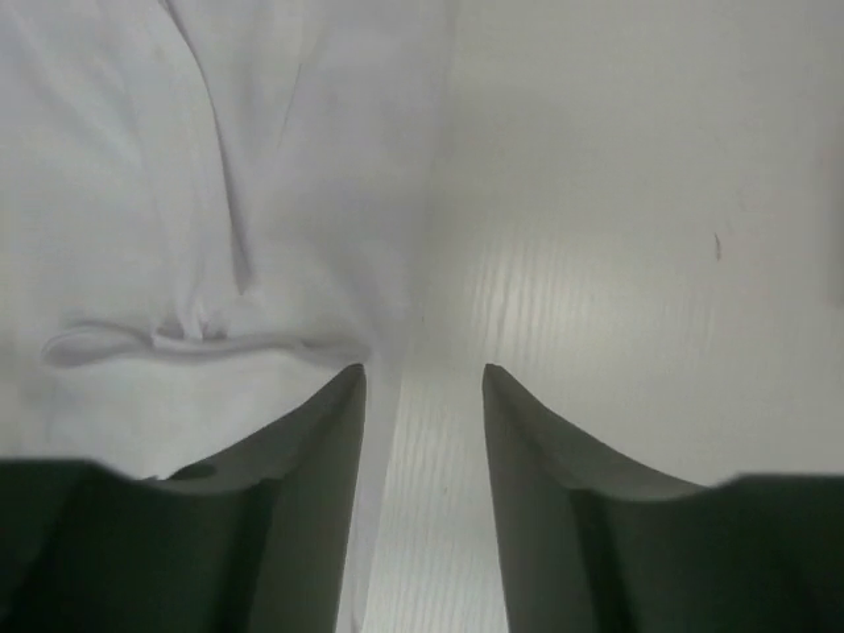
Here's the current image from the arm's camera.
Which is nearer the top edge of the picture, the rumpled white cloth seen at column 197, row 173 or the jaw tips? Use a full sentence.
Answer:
The rumpled white cloth seen at column 197, row 173 is nearer the top of the picture than the jaw tips.
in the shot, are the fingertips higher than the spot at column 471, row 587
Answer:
Yes.
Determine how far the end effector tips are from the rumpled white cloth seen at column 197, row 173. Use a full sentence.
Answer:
From the end effector fingertips to the rumpled white cloth seen at column 197, row 173 it is 18.7 cm.
